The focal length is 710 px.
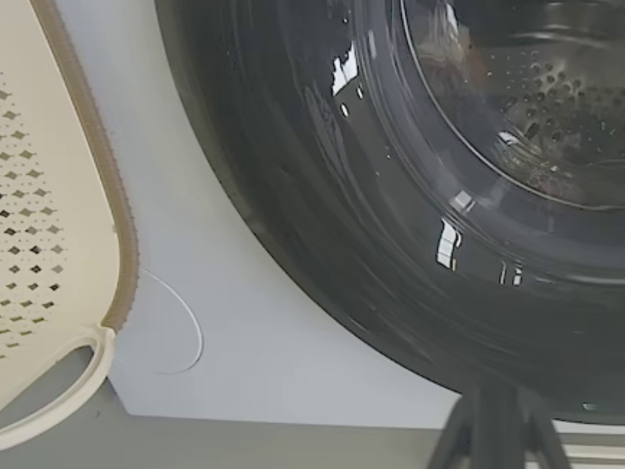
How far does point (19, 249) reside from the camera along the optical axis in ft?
1.669

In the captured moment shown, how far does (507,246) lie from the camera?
42.5 cm

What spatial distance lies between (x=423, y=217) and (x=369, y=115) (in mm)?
66

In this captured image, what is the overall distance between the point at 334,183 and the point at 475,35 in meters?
0.115

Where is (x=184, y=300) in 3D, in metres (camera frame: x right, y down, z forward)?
(-0.087, 0.049, 0.549)

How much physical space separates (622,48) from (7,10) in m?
0.336

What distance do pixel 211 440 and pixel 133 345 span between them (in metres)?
0.233

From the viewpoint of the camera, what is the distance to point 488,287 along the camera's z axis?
1.370 feet

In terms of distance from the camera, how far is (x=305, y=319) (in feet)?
1.697

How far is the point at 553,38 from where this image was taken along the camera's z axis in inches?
15.19

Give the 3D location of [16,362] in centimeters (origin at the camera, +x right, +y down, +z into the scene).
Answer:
(-15.9, 7.3, 44.9)

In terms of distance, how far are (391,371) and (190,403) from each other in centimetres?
18.2

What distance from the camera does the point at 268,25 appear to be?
381 mm

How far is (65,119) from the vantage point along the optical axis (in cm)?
47.4

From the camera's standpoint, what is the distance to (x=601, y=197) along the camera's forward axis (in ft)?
1.336

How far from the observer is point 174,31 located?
0.397 m

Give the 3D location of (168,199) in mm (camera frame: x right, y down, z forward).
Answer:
(-88, -21, 504)

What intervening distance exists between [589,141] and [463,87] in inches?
3.19
